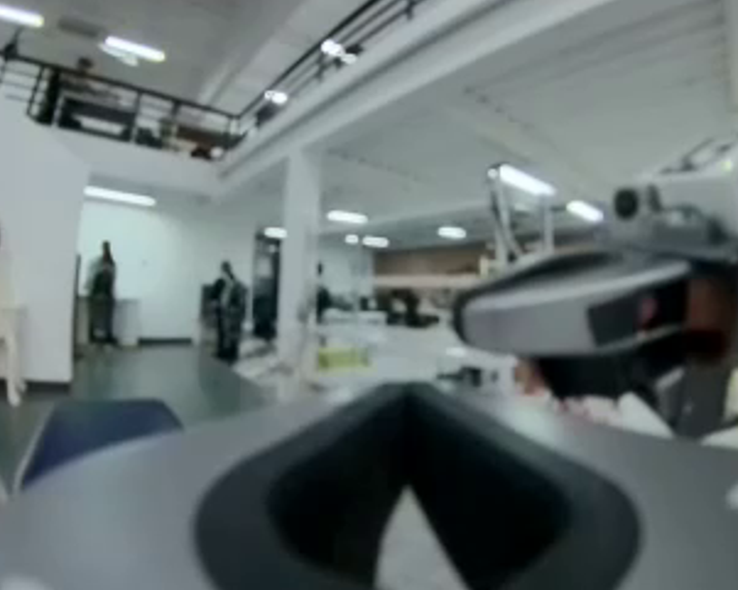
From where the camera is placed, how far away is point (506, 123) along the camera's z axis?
9.187 feet

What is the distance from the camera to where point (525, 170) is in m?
3.664

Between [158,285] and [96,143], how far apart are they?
236.3 centimetres

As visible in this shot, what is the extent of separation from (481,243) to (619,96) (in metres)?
4.407

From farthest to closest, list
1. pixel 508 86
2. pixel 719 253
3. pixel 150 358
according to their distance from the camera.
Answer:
pixel 150 358, pixel 508 86, pixel 719 253

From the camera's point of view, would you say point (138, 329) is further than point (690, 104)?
Yes

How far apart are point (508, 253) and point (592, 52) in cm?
155.4

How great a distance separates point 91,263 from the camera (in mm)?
4494

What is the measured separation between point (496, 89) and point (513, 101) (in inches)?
10.12

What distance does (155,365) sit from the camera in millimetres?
4445

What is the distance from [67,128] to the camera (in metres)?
3.955

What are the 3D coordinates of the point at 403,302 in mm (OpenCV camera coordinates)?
(717, 167, 7877)

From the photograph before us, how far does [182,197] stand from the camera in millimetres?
5534

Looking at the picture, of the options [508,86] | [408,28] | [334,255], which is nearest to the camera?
[408,28]

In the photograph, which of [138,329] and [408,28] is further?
[138,329]

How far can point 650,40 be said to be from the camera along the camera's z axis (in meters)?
1.569

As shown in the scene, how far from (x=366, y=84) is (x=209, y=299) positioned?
473.6 cm

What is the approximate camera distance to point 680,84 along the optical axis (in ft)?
6.395

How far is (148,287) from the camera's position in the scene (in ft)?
17.767

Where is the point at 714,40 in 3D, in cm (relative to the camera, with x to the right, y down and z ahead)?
(221.3, -148.1, 138.7)

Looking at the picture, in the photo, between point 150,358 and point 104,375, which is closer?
point 104,375

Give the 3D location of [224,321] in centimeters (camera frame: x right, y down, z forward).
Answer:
(-232.9, 48.9, 595.4)

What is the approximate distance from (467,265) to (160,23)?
25.023 feet
